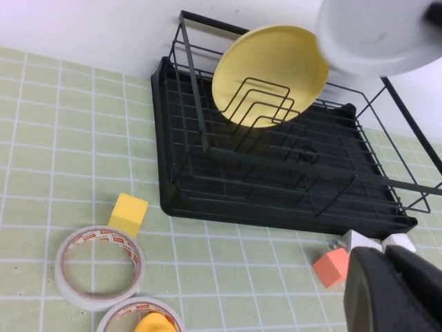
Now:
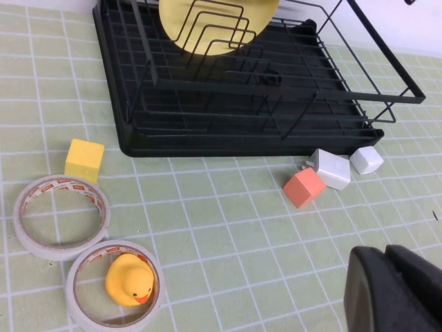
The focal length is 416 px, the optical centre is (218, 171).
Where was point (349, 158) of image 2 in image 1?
[381, 242]
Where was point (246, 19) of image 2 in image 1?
[292, 99]
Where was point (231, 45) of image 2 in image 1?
[274, 120]
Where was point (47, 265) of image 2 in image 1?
[79, 314]
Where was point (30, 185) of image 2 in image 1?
[75, 233]
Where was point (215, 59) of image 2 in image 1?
[260, 133]
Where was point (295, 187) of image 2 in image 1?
[326, 265]
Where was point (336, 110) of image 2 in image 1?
[371, 193]
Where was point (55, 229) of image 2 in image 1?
[91, 278]
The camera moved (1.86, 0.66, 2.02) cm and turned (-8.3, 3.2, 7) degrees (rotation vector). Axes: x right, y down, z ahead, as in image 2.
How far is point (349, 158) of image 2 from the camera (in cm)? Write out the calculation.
In image 1: (381, 242)
Lens distortion: small
Corrected for the turn = (381, 242) rotated by (8.3, -3.2, -7) degrees = (357, 162)
Disparity in x = 357 - 349 = 8 px, too small to triangulate
Estimated depth ≈ 68.2 cm
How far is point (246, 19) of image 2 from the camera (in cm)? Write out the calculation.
In image 1: (292, 99)
Lens distortion: small
Corrected for the turn = (292, 99) rotated by (8.3, -3.2, -7) degrees = (257, 28)
Disparity in x = 257 - 246 = 11 px
Pixels from centre = 257 - 218 = 39 px
Depth = (focal length × move right - pixels from centre × move ahead) / disparity = (416 × 1.86 - 39 × 2.02) / 11 = (773.76 - 78.78) / 11 = 694.98 / 11 = 63.2 cm
